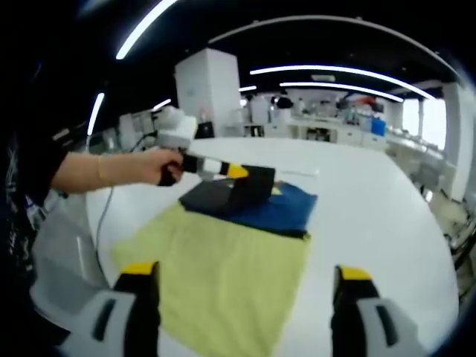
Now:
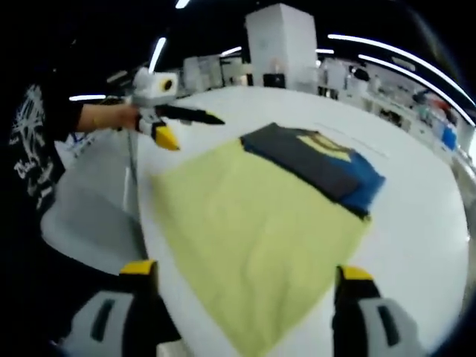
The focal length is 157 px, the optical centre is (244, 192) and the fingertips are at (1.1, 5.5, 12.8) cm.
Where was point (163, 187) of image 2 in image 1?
[124, 257]
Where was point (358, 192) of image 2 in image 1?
[293, 217]
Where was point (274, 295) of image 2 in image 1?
[247, 324]
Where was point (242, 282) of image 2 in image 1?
[216, 319]
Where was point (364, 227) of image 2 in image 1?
[305, 246]
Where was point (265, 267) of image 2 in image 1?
[230, 305]
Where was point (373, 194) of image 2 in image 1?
[308, 214]
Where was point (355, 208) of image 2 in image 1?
[293, 232]
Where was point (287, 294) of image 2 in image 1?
[258, 320]
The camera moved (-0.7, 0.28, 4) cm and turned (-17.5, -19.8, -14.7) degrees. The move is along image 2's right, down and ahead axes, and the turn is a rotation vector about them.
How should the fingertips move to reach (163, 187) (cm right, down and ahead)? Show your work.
Match in image 1: (124, 257)
Lens distortion: too large to triangulate
Estimated depth ≈ 29.1 cm
Right of the camera ≈ -16.4 cm
Down from the camera ≈ -1.0 cm
Offset = (right, down, depth) - fingertips = (-16.4, -1.0, 29.1) - (1.1, 5.5, 12.8) = (-17.5, -6.5, 16.3) cm
If I closed now, would that point be between the fingertips? no
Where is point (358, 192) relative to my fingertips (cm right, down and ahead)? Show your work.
Match in image 1: (293, 217)
Lens distortion: too large to triangulate
Estimated depth ≈ 21.8 cm
Right of the camera ≈ 19.6 cm
Down from the camera ≈ -0.1 cm
Offset = (right, down, depth) - fingertips = (19.6, -0.1, 21.8) - (1.1, 5.5, 12.8) = (18.5, -5.6, 9.0) cm
If I closed now, would that point be between the fingertips? no
